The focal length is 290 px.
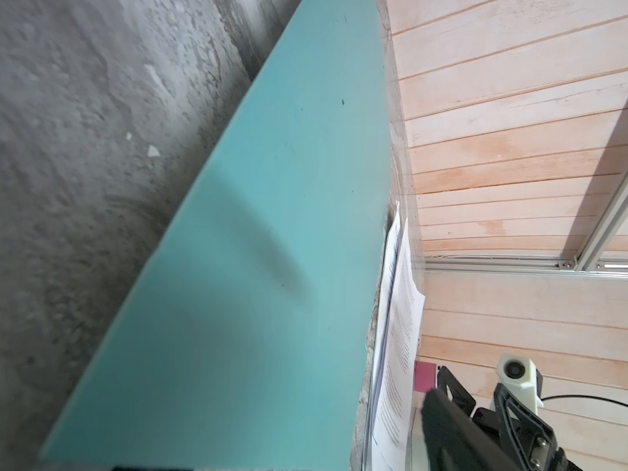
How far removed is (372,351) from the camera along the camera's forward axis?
12.31 inches

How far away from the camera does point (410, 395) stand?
503 millimetres

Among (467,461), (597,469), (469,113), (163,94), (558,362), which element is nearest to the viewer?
(467,461)

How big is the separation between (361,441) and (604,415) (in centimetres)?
69.7

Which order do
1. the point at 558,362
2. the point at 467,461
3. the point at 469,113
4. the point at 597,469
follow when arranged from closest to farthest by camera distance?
the point at 467,461, the point at 469,113, the point at 597,469, the point at 558,362

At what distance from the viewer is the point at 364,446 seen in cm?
27.9

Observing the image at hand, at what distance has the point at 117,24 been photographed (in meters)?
0.078

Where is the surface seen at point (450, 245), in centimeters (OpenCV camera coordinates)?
(39.4, 3.0, 84.5)

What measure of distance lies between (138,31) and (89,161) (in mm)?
39

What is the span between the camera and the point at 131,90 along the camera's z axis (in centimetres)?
8.0

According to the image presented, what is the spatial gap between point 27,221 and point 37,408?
3.7 cm

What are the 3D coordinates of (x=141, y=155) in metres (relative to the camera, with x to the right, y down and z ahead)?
(-0.049, -0.021, 0.083)

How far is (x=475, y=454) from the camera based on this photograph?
0.066 metres

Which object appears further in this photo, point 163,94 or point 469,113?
point 469,113

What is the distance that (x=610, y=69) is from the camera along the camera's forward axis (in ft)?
1.436

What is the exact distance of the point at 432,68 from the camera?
484 mm

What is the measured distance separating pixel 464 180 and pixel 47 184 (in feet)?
2.338

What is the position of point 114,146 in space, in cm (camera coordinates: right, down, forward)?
(-5.2, -2.2, 7.6)

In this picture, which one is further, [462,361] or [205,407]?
[462,361]

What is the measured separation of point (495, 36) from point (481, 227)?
445 mm

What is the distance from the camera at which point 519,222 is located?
0.715 metres

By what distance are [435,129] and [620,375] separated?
656 mm
